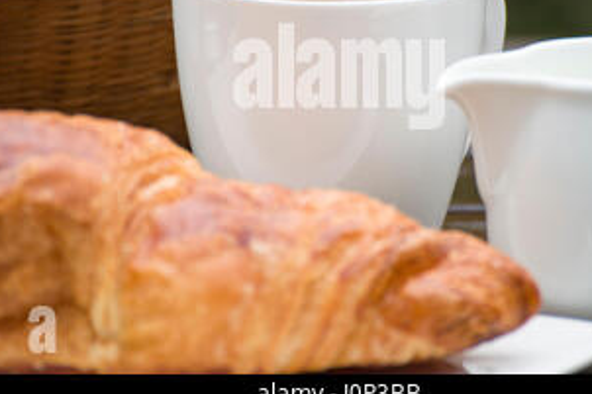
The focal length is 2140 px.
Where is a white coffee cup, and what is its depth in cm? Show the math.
Location: (304, 55)
Opposite edges: (179, 51), (500, 48)
Size in the image = √((500 − 179)² + (51 − 48)²) = 321 px
Real size ≈ 8.4 cm
Depth = focal length × real size / size in the image = 2140 × 8.4 / 321 = 56.0 cm
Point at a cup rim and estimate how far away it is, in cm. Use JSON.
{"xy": [324, 2], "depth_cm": 54.8}
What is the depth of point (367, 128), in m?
0.559
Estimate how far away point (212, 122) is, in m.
0.572
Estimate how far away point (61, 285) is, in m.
0.488
